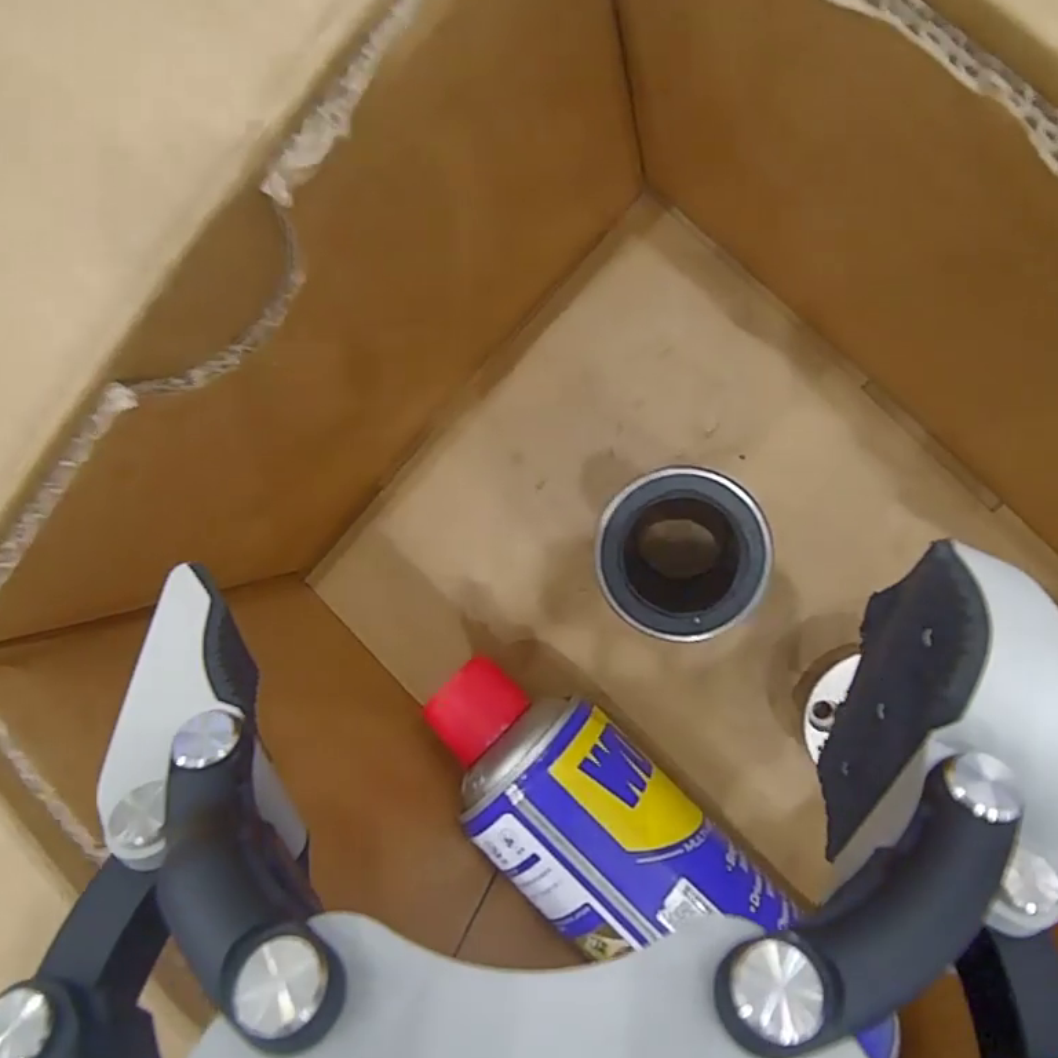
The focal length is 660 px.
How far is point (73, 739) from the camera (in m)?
0.160
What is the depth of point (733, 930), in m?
0.061
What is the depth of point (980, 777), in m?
0.069
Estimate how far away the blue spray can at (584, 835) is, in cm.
21.8
